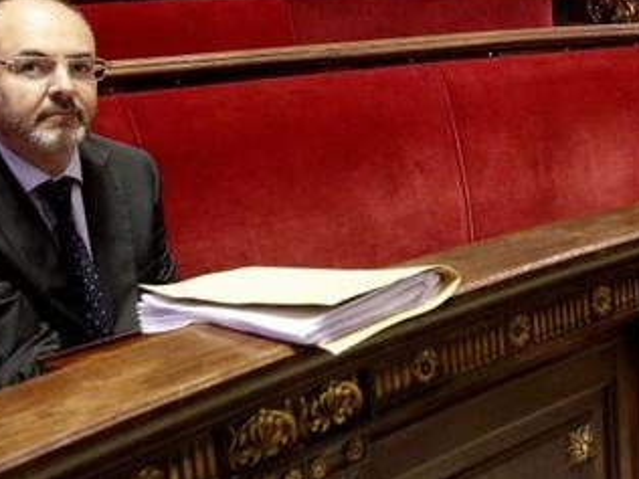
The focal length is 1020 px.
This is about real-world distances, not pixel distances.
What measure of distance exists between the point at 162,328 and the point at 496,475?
43 cm

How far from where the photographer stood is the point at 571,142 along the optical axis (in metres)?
1.95

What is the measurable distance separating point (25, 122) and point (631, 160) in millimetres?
1200

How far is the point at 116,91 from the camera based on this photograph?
163cm

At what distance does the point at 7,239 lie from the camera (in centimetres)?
132

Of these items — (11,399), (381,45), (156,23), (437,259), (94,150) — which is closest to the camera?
(11,399)

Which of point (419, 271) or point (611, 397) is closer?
point (419, 271)

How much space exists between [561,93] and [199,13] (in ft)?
3.45

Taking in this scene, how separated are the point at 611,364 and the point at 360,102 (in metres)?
0.69

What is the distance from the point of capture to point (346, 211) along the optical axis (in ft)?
5.78

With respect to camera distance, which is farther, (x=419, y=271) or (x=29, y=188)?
(x=29, y=188)

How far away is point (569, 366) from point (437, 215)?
619mm

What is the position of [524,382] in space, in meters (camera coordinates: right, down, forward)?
(0.25, 0.17, 1.21)

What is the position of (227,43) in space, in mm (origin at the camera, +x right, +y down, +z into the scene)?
(-227, -499, 2617)

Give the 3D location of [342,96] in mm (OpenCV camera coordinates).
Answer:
(42, -249, 1760)

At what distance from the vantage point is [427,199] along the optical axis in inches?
71.8

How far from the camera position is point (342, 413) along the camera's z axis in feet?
3.32

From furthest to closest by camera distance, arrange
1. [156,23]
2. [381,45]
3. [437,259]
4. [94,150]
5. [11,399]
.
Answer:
[156,23] → [381,45] → [94,150] → [437,259] → [11,399]

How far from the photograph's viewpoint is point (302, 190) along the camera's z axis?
1724 millimetres

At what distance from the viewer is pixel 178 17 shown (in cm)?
256

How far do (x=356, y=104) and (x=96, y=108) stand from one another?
0.48 meters

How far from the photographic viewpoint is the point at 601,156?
1982mm

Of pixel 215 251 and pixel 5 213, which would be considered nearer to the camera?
pixel 5 213
